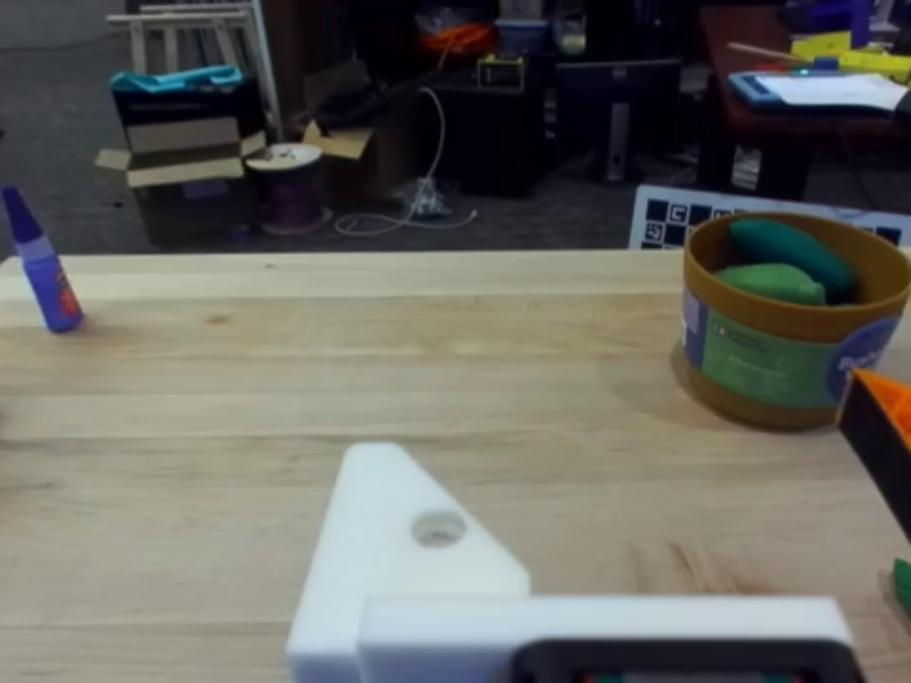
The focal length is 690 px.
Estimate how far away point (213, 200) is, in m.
2.98
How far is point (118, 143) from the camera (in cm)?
416.7
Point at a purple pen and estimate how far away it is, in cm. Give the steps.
Location: (42, 260)
Edges: (9, 187), (69, 330)
Size in pixels = √((69 - 9)² + (330 - 187)²) = 155 px
Actual size ≈ 11.7 cm
Distance = focal length · actual size / size in pixels = 690 · 11.7 / 155 = 52.1 cm
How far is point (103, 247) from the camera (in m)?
2.99
